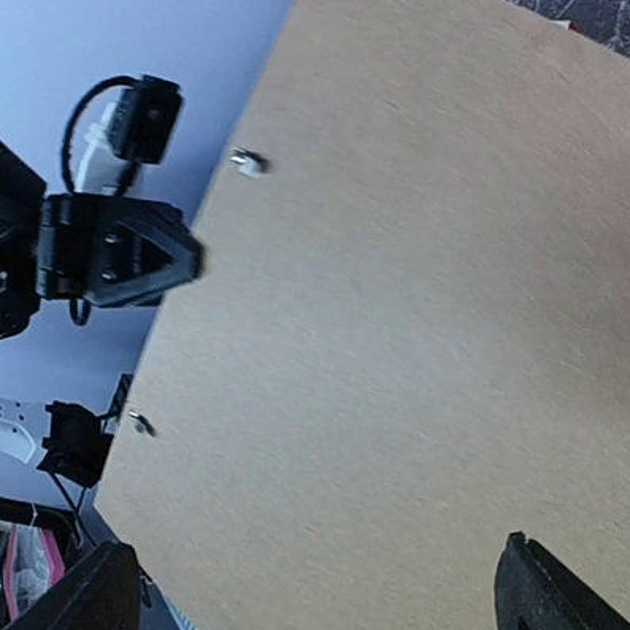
**Tell me the gap between the fingertips and the brown board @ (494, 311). Round it. Reply in plain English.**
13 centimetres, roughly.

